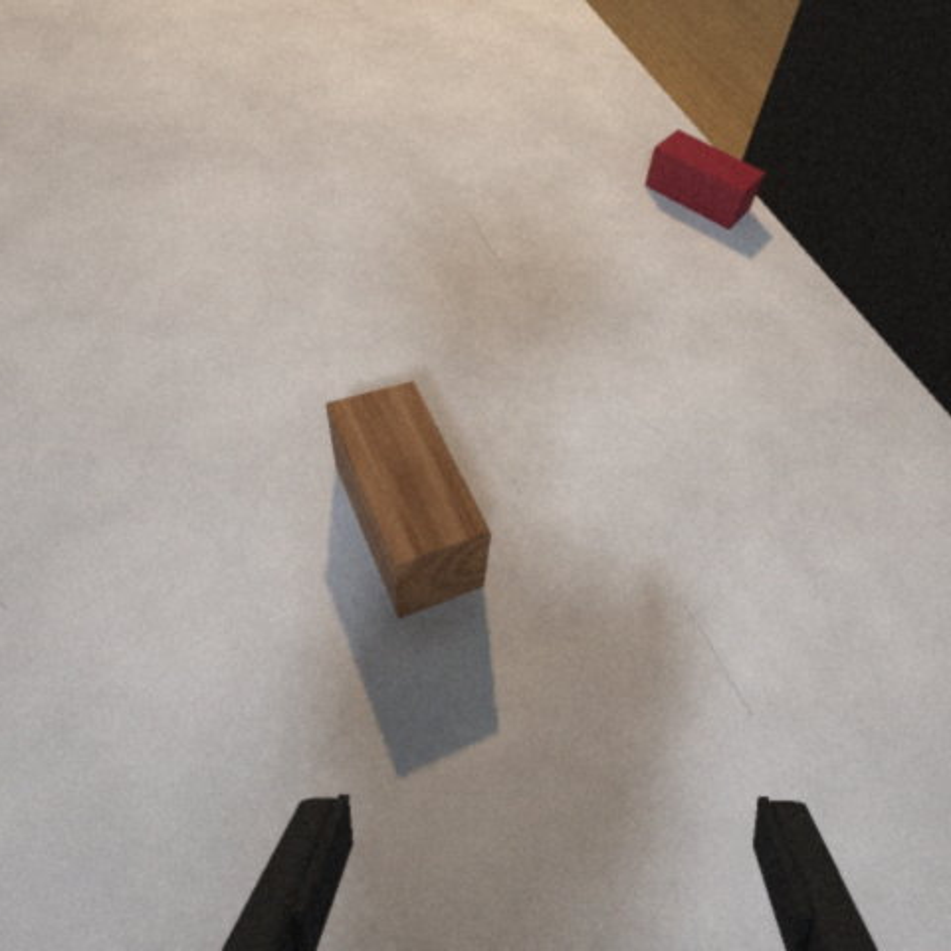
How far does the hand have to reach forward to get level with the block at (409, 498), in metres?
0.11 m

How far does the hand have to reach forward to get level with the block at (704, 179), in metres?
0.32 m

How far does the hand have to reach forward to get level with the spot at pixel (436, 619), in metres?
0.12 m

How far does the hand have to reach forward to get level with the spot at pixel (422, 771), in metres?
0.08 m

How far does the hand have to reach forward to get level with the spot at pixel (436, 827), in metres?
0.07 m

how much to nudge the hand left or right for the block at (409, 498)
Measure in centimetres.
Left by 5 cm

